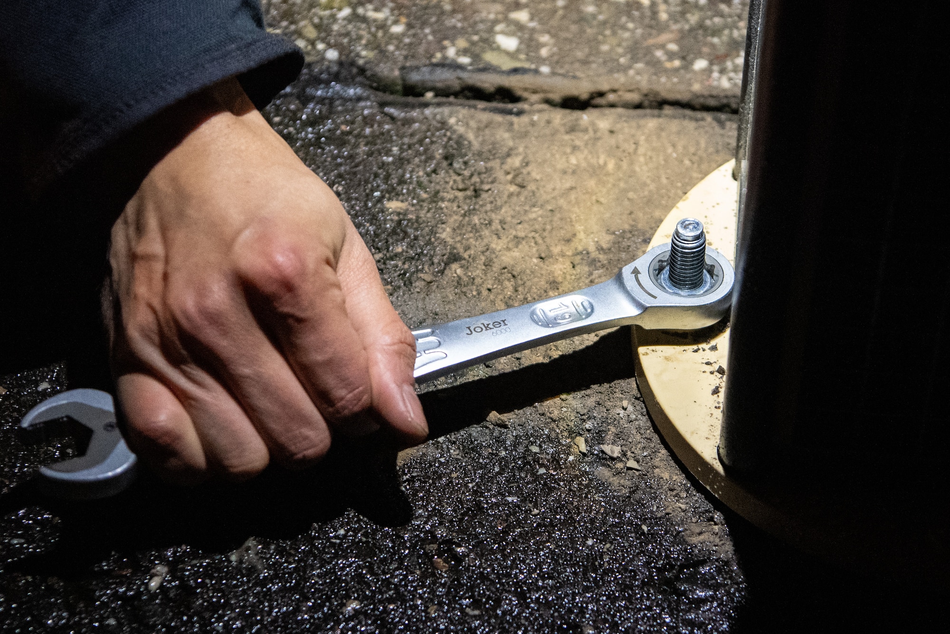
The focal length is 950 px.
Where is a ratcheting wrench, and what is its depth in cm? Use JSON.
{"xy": [580, 314], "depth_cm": 32.4}
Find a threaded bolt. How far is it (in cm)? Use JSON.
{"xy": [688, 254], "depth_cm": 31.9}
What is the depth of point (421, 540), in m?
0.305
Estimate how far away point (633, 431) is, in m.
0.331
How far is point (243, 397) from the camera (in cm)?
27.5
